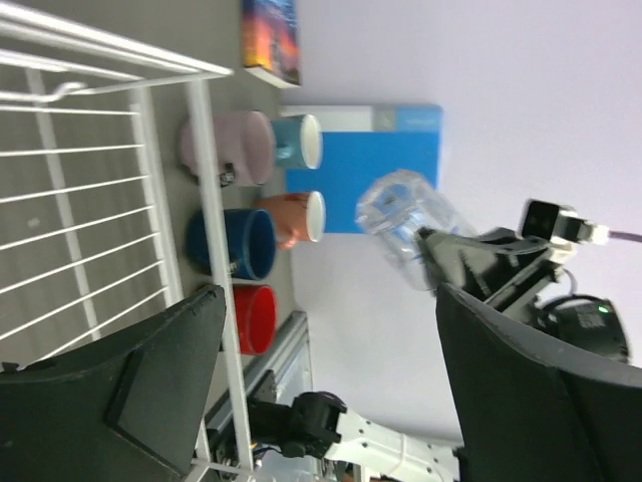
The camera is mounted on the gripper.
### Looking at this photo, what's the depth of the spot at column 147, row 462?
I'd say 3.6 in.

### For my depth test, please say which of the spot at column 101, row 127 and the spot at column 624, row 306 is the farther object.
The spot at column 624, row 306 is further.

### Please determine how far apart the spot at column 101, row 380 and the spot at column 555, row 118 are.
The distance is about 31.0 in.

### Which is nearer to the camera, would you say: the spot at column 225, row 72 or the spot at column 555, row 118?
The spot at column 225, row 72 is nearer the lens.

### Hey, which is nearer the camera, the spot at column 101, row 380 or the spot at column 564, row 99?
The closer one is the spot at column 101, row 380.

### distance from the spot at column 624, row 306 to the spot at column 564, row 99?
My estimate is 15.9 in.

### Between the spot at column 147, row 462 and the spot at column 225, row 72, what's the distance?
It's about 10.6 in.

